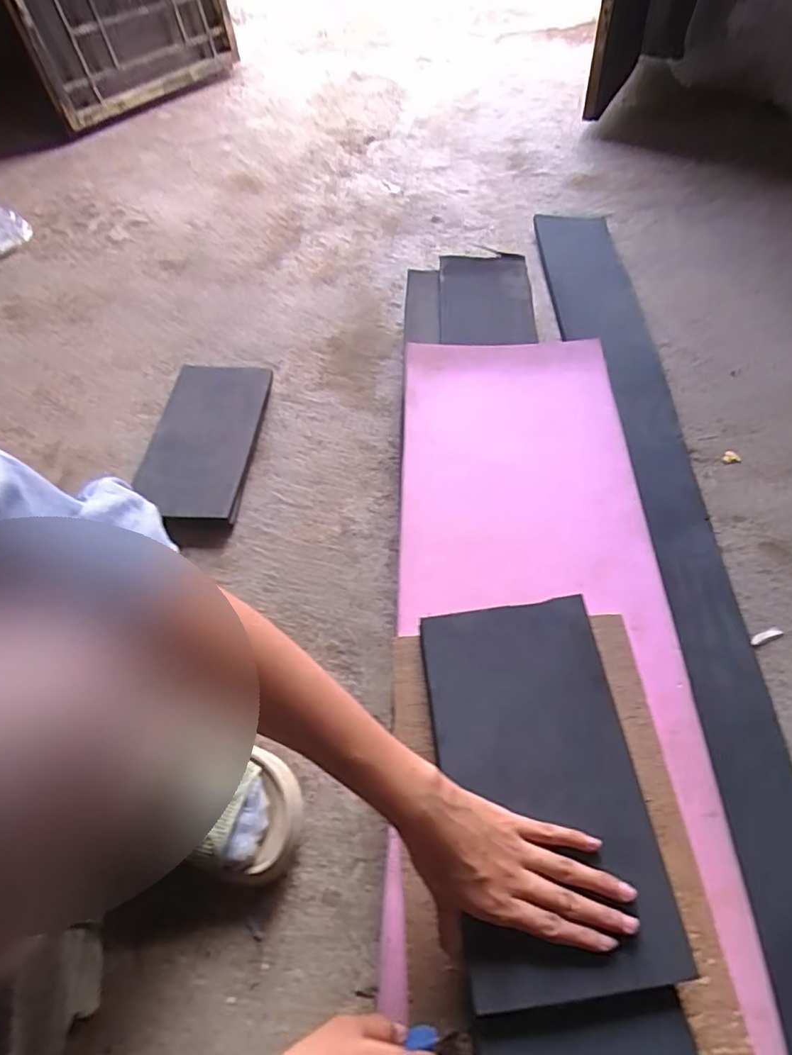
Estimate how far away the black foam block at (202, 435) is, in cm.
77.3
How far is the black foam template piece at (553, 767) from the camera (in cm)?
43.6
